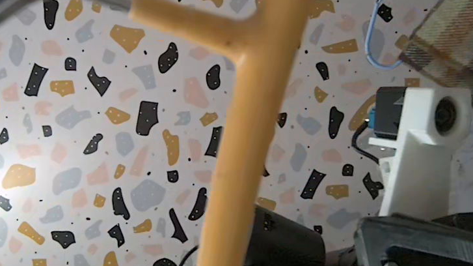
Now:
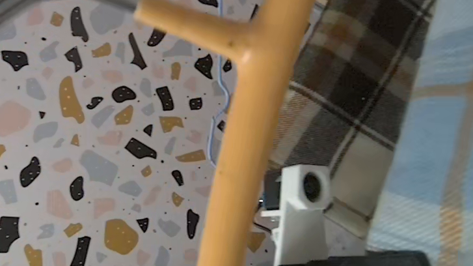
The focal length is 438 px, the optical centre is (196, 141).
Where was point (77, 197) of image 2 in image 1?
[214, 86]
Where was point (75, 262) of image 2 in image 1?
[210, 151]
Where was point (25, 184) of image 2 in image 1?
[163, 70]
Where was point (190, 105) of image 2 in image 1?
out of view
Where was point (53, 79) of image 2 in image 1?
out of view
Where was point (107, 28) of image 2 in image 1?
out of view
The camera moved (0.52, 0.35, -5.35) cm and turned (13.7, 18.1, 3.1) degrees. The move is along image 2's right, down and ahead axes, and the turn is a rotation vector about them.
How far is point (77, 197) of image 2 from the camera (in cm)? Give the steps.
Match in image 1: (214, 86)
Lens distortion: small
Without the rotation = (214, 86) rotated by (-13.7, -18.1, -3.1) degrees = (72, 195)
Parallax in x = 72 − 77 = -5 px, too small to triangulate
Estimated depth ≈ 75.7 cm
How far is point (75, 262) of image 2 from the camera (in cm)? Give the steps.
Match in image 1: (210, 151)
Lens distortion: small, but non-square pixels can throw off triangulation
Estimated depth ≈ 75.4 cm
